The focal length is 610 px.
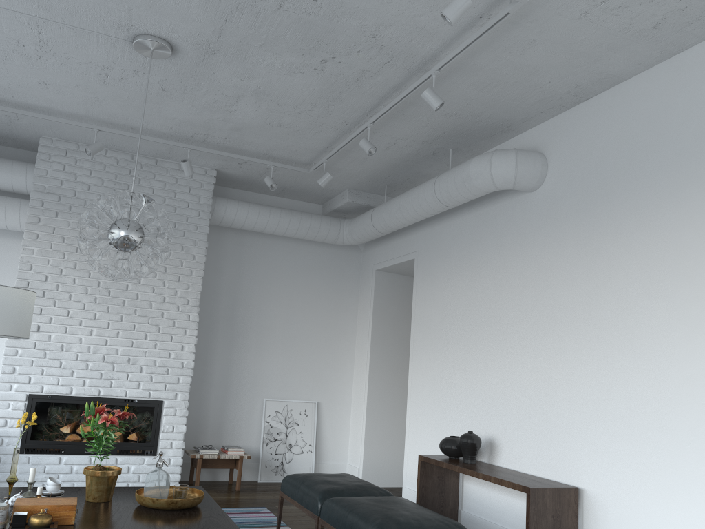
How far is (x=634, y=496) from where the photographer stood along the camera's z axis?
350 centimetres

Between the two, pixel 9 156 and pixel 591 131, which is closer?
pixel 591 131

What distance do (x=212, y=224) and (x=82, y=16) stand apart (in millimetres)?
3362

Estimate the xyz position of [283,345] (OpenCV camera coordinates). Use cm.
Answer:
(-79, 93, 703)

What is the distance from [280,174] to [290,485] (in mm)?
3248

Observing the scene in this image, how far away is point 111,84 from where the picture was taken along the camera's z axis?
15.0 ft

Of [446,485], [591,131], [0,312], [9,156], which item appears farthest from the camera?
[9,156]

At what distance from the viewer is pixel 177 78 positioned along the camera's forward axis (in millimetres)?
4407

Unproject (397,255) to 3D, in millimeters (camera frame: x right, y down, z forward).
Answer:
(494, -94, 6684)

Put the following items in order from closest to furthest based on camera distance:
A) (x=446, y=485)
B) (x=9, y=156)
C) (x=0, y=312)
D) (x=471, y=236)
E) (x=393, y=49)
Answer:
(x=0, y=312)
(x=393, y=49)
(x=446, y=485)
(x=471, y=236)
(x=9, y=156)

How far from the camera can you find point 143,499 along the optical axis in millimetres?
3354

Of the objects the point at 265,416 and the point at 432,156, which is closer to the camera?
the point at 432,156

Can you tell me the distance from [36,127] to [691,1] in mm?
5216

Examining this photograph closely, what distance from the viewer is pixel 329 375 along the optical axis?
7198 millimetres

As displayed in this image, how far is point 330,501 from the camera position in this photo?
12.4 feet

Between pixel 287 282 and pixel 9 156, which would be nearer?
pixel 9 156

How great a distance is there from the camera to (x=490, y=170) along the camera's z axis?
460 centimetres

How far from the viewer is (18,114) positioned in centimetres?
530

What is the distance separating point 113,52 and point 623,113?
3.40 m

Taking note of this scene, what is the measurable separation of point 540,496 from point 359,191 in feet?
12.9

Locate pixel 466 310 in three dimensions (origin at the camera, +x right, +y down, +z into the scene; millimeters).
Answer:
(993, 405, 5319)

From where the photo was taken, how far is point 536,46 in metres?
3.67

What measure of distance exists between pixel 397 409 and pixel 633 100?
435 centimetres
